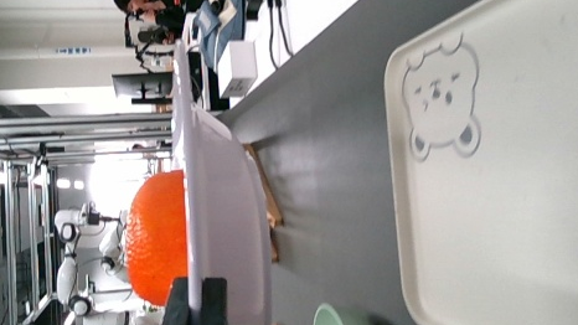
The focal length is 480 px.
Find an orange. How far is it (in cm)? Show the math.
Location: (156, 249)
Endpoints: (156, 174), (156, 304)
Span in the image = 304 - 174 = 130 px
Actual span ≈ 5.8 cm
Distance = focal length * actual span / span in the image = 480 * 5.8 / 130 = 21.4 cm
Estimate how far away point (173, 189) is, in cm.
21.1
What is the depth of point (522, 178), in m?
0.331
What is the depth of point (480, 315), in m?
0.379
